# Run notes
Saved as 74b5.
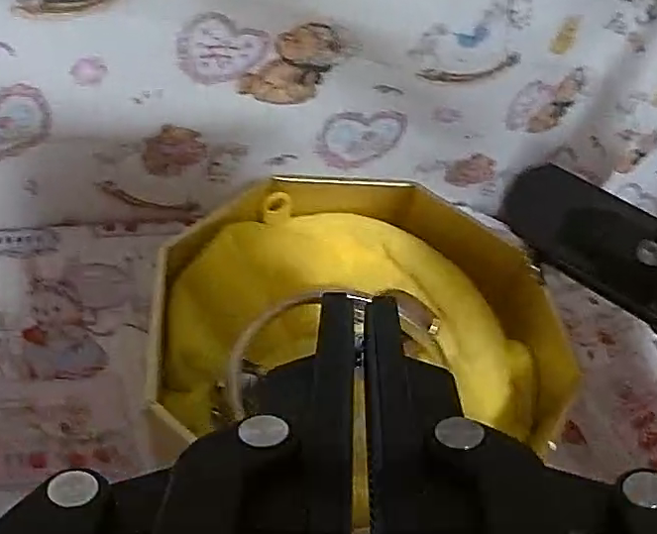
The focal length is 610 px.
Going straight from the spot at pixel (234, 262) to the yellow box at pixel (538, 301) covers 9.5 centimetres.
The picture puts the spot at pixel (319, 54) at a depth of 18.6 centimetres.
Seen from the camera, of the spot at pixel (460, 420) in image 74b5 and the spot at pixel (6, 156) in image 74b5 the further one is the spot at pixel (6, 156) in image 74b5.
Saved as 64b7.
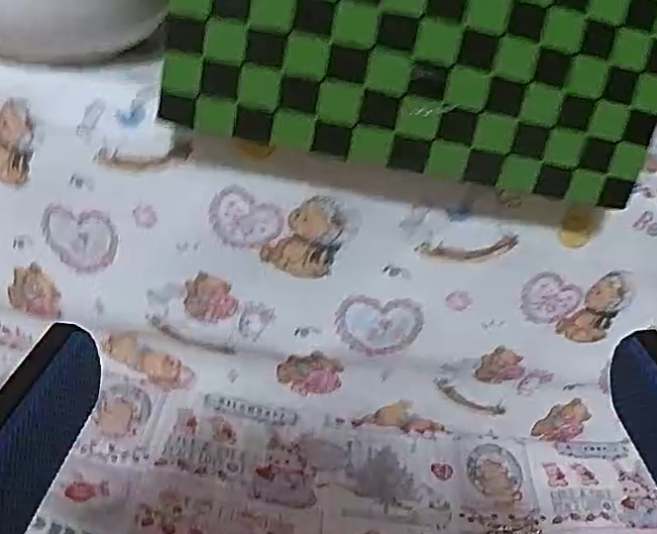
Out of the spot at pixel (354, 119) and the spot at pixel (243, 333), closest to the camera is the spot at pixel (354, 119).
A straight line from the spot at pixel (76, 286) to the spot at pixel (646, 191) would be 25.2 centimetres long.
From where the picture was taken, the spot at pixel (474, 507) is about 25.4 centimetres away.
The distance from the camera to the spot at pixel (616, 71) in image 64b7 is 17.9 centimetres.
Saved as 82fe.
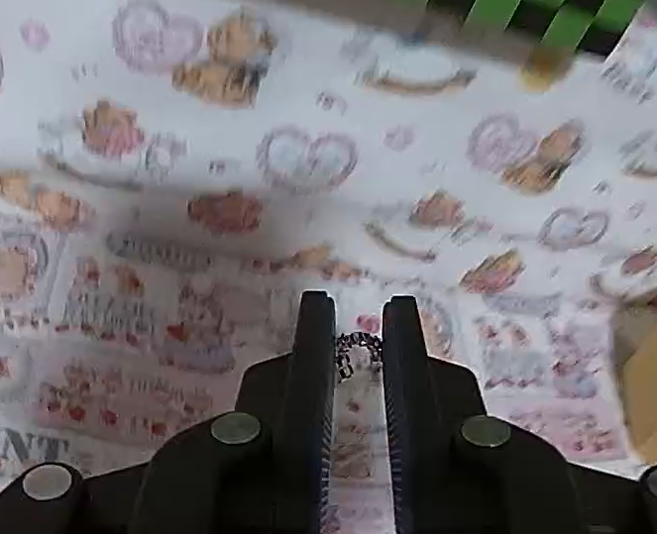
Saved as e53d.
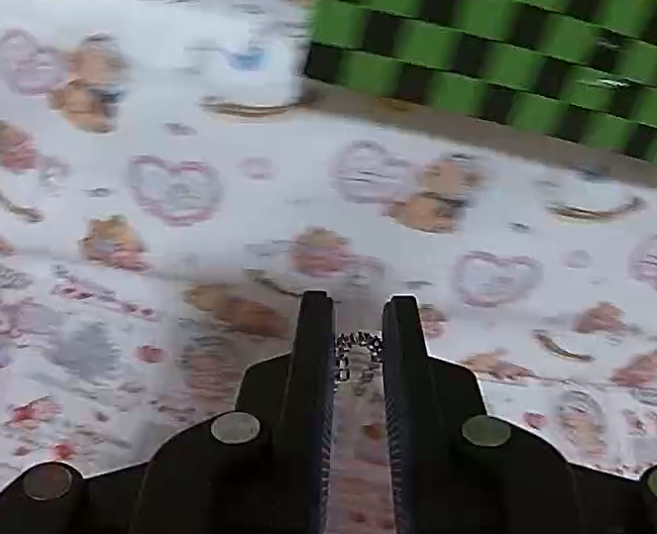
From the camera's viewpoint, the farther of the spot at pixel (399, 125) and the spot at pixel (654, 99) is the spot at pixel (399, 125).
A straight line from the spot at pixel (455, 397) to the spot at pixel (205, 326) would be 19.7 centimetres long.
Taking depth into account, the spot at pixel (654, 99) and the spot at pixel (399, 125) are 8.5 centimetres apart.
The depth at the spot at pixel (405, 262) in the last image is 24.1 centimetres.
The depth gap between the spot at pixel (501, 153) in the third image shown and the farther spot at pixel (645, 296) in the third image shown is 9.4 centimetres.
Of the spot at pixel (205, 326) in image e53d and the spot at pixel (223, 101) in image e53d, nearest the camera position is the spot at pixel (223, 101) in image e53d.
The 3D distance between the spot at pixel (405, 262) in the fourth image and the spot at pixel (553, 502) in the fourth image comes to 17.9 centimetres.
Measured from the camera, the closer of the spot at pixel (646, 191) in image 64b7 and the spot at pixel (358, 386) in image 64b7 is the spot at pixel (646, 191) in image 64b7.
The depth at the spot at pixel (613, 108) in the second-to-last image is 21.6 centimetres.
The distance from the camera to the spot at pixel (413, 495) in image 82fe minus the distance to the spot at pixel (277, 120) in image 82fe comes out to -13.1 centimetres.
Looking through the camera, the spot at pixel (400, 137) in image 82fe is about 21.6 centimetres away.
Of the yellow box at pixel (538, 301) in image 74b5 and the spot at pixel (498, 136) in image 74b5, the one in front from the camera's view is the yellow box at pixel (538, 301) in image 74b5.
